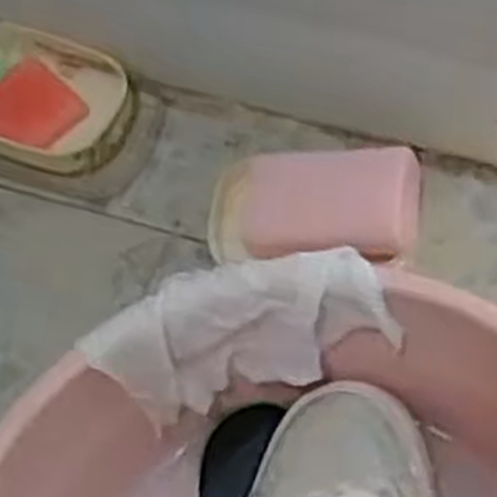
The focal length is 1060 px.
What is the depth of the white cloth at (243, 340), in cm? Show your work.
Endpoints: (90, 367), (379, 280)
Physical size ~ 14.3 cm
Size in the image = sqrt((379 - 90)**2 + (367 - 280)**2) = 302 px
Distance from the camera = focal length * physical size / size in the image = 1060 * 14.3 / 302 = 50.2 cm
